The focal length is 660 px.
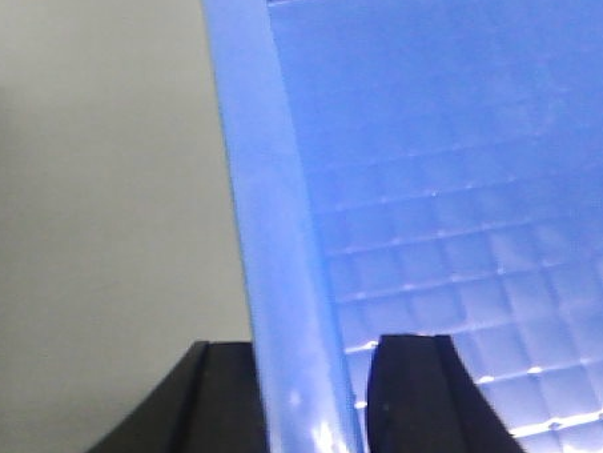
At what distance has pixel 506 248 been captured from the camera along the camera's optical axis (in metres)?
0.289

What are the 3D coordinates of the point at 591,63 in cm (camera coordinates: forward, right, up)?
(31.6, 14.1, 7.9)

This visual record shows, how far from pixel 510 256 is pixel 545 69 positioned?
9.6 cm

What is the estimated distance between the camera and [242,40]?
5.26 inches

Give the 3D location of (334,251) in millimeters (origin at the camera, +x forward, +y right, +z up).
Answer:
(291, 15, -11)

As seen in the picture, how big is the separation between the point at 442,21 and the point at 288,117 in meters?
0.224

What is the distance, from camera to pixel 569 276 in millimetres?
279

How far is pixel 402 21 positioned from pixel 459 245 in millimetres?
122

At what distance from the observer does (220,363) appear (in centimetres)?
10.5

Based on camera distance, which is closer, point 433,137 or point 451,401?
point 451,401

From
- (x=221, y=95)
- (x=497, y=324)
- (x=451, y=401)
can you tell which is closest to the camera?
(x=451, y=401)

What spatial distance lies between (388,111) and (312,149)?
0.044 meters

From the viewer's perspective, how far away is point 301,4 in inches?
13.53

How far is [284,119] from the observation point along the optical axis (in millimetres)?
134

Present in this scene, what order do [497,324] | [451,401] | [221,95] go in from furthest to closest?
[497,324], [221,95], [451,401]

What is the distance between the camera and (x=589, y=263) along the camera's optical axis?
0.276 meters

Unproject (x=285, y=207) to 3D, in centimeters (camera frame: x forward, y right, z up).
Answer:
(11.9, -0.3, 0.4)

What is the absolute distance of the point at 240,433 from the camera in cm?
8.9

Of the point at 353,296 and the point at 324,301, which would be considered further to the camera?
the point at 353,296

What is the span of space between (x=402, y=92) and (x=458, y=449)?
250mm

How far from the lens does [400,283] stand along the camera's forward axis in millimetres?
294

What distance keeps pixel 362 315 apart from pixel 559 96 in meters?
0.137
